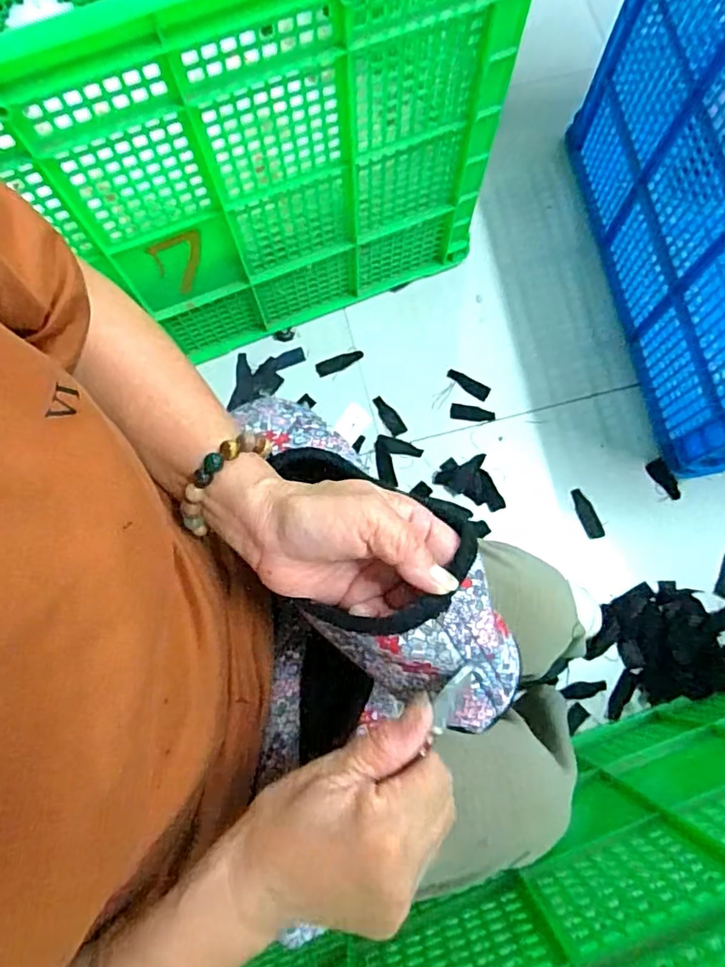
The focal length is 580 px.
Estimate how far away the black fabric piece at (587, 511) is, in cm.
89.2
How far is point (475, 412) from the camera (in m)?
0.92
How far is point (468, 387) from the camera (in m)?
0.93
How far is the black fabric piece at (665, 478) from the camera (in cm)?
90.0
